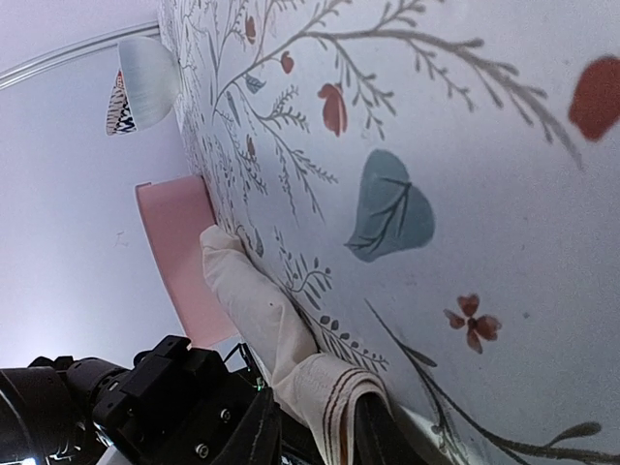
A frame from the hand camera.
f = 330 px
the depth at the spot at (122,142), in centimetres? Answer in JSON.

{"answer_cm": 64.0}

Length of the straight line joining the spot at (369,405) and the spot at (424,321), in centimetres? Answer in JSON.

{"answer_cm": 3.4}

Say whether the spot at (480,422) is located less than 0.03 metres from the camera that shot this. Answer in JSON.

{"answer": false}

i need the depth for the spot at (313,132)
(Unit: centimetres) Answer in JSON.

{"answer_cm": 7.9}

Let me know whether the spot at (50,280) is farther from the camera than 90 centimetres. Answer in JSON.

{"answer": false}

